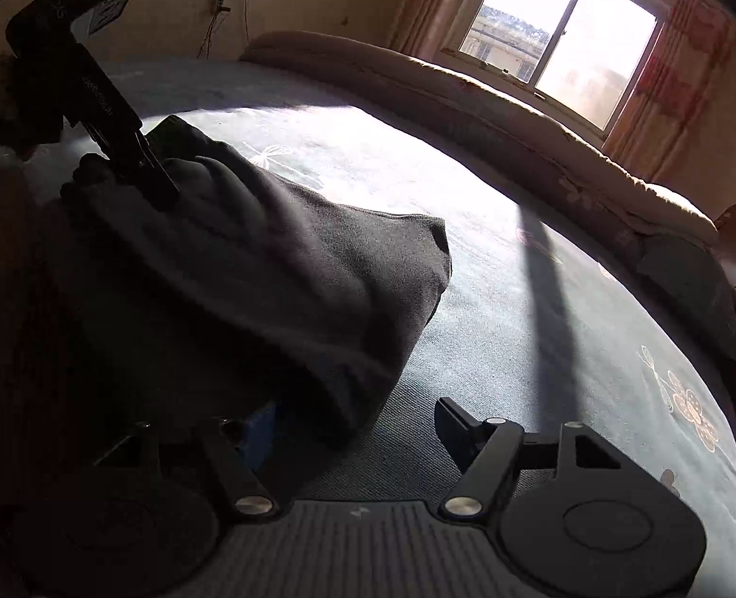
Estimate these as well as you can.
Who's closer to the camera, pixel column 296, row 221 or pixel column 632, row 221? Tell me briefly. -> It looks like pixel column 296, row 221 is nearer.
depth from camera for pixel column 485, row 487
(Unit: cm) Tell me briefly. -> Depth: 6.3 cm.
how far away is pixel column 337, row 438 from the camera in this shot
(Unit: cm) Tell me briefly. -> The camera is 16.8 cm from pixel column 337, row 438.
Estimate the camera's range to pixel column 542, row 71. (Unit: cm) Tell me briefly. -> I'd say 196.5 cm.
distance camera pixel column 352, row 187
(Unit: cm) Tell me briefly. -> About 41.6 cm from the camera.
